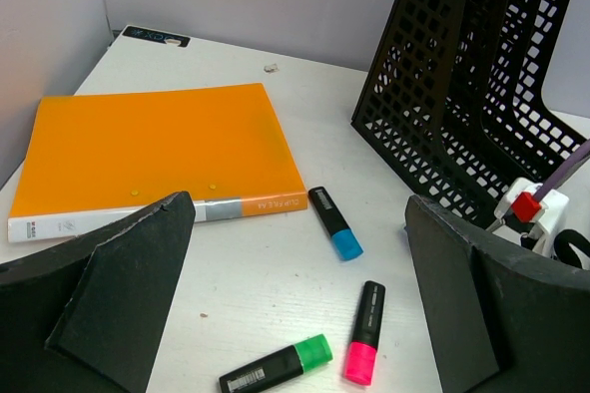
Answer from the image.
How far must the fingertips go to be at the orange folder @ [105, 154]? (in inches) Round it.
16 inches away.
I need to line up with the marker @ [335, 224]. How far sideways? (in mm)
My estimate is 33 millimetres to the right.
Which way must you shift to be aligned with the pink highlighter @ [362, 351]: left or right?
My answer: right.
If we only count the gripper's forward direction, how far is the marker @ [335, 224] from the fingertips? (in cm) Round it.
Approximately 16 centimetres.
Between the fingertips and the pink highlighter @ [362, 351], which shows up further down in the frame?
The pink highlighter @ [362, 351] is further down in the frame.
